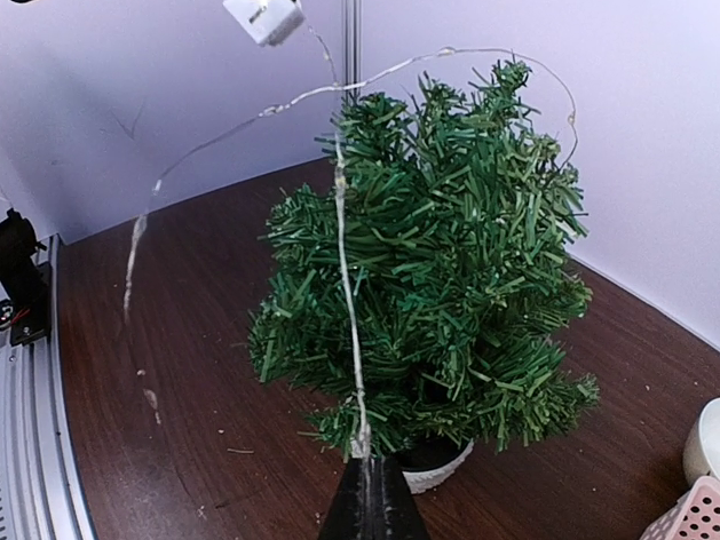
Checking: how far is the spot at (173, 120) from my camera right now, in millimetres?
667 millimetres
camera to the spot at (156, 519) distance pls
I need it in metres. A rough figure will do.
0.25 metres
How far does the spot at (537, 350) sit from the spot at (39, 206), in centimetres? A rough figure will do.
82 centimetres
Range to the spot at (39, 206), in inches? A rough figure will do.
22 inches
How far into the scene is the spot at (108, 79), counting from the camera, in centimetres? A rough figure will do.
54 centimetres
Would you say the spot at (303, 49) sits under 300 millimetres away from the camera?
no
